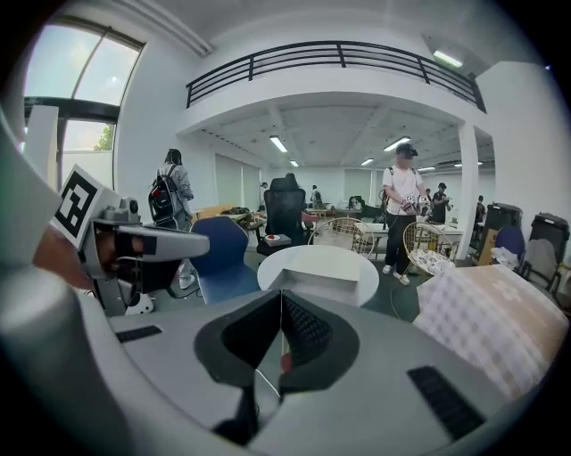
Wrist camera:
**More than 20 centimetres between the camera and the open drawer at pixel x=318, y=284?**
Yes.

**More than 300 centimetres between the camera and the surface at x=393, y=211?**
No.

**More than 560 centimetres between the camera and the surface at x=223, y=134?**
No.

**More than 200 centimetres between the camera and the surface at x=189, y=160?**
Yes.

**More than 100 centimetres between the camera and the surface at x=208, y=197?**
Yes.

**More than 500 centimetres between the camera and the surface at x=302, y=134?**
No.

